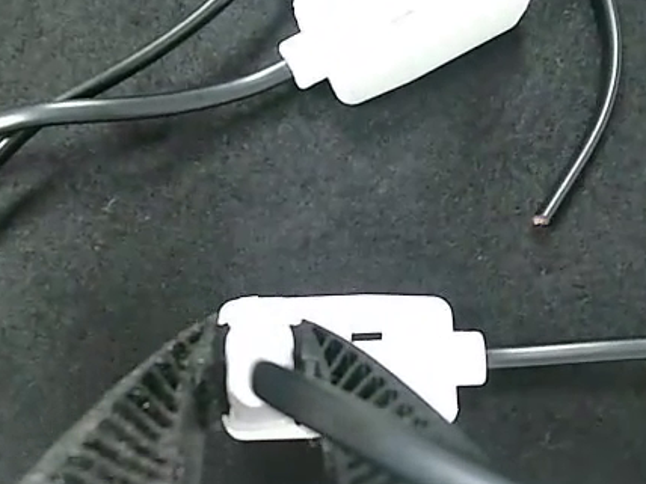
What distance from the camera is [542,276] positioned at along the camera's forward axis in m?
0.160

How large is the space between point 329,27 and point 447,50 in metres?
0.027

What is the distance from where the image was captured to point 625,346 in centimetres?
15.7

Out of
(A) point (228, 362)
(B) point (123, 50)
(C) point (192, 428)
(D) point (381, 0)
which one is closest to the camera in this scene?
(C) point (192, 428)

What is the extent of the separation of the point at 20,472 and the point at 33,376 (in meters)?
0.023

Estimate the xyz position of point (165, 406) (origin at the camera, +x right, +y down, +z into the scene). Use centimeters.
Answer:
(-2.4, 2.5, 10.4)

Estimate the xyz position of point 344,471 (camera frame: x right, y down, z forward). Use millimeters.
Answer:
(3, 30, 91)

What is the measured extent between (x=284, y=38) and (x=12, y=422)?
0.113 metres

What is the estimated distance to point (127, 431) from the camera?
97 millimetres

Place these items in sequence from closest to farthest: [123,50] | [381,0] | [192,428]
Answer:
1. [192,428]
2. [381,0]
3. [123,50]

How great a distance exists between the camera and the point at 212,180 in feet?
0.545

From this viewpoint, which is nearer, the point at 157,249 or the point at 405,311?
the point at 405,311

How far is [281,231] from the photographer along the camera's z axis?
16.4 cm

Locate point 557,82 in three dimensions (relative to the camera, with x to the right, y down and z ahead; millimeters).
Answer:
(56, -38, 165)

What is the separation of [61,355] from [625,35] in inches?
6.08

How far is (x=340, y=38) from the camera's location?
15.3 centimetres

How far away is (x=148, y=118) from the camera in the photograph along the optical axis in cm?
15.8

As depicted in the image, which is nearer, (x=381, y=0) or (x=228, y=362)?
(x=228, y=362)

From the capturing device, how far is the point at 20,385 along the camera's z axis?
0.163m

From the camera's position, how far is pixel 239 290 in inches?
6.42
